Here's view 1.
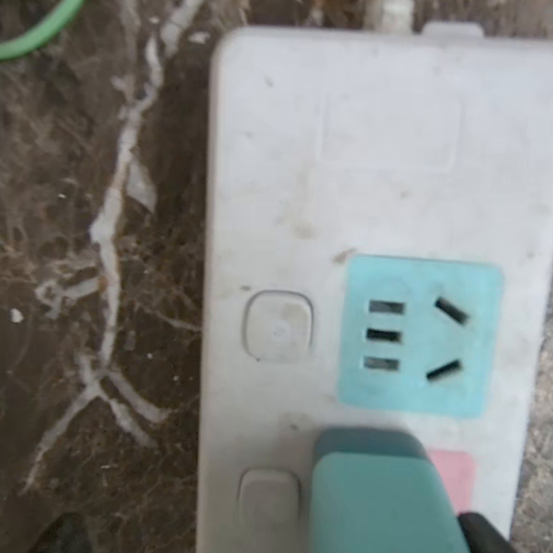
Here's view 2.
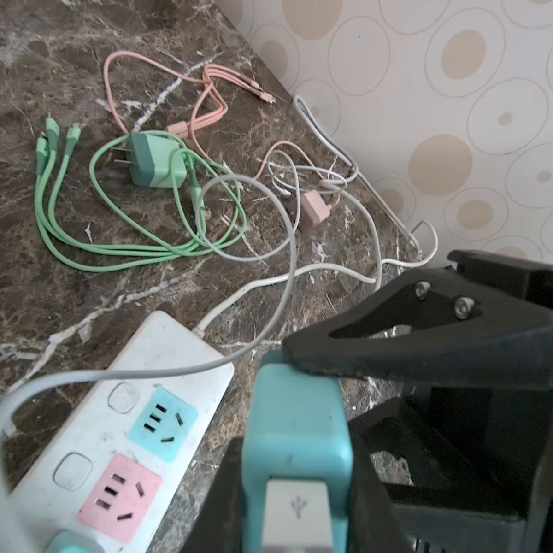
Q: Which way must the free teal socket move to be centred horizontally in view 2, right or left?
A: right
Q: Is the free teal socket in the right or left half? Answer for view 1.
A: right
